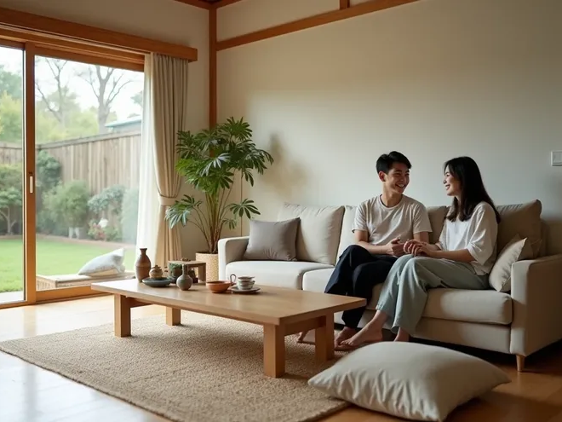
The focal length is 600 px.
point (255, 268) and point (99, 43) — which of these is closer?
point (255, 268)

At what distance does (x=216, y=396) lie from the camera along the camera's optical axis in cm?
263

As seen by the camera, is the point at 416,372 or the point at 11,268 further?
the point at 11,268

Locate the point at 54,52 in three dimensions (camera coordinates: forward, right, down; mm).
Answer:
(5133, -1942, -1355)

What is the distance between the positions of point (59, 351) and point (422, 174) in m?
2.75

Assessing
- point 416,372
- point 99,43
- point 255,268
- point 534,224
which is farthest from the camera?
point 99,43

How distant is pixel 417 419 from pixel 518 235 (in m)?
1.63

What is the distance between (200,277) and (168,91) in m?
2.27

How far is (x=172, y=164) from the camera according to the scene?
573 centimetres

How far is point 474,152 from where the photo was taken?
4.17 m

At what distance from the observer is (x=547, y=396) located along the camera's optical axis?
8.82 ft

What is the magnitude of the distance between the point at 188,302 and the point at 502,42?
8.83 ft

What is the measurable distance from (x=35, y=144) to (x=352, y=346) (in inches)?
127

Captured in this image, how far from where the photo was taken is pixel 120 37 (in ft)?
17.3

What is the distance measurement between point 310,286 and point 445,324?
101cm

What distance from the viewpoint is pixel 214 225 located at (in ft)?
18.6

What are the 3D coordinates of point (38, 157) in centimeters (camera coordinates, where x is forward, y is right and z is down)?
(505, -204, -45)

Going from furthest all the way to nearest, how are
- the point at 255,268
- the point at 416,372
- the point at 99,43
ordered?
the point at 99,43
the point at 255,268
the point at 416,372

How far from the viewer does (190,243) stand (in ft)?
19.7

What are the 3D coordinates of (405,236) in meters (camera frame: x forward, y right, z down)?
(3.91, 0.82, 0.17)

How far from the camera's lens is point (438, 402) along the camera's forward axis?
2300mm

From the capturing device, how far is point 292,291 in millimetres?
3492

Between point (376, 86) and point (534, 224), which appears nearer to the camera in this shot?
point (534, 224)
